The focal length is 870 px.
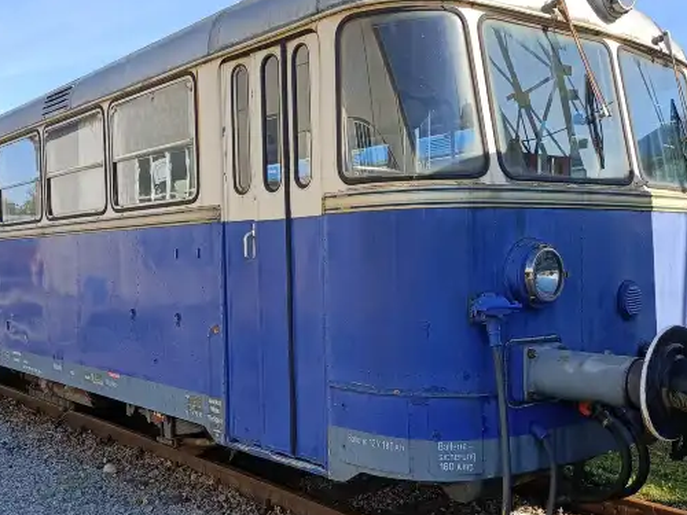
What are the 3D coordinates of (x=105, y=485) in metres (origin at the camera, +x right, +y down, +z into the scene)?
(-1.70, 1.63, 6.12)

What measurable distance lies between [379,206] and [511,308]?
29.0 inches

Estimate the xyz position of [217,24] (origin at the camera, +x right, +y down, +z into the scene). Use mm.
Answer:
(-711, -1320, 4894)

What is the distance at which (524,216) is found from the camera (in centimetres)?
397

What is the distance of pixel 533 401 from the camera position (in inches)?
154

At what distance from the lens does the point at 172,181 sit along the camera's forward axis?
5.34m

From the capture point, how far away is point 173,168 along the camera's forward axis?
17.4 feet

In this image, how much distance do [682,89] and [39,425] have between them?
6283 millimetres

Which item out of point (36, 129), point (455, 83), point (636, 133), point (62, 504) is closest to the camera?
point (455, 83)

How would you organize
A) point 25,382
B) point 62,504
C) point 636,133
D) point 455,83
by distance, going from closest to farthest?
point 455,83 → point 636,133 → point 62,504 → point 25,382

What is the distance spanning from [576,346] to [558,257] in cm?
49

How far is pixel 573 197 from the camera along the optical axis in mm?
4145

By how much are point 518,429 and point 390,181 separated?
1.25m

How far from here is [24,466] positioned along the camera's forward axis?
22.1ft

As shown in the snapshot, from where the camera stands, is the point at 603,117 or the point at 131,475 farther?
the point at 131,475

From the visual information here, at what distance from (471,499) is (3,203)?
5.77m

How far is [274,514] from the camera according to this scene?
523cm

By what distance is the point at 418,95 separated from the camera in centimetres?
392

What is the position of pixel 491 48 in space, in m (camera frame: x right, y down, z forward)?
(0.68, -0.96, 4.03)

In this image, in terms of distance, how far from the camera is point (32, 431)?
7.92m

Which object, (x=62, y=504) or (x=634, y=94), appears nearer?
(x=634, y=94)

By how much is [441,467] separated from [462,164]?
1.34m

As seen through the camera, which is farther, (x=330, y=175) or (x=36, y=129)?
(x=36, y=129)
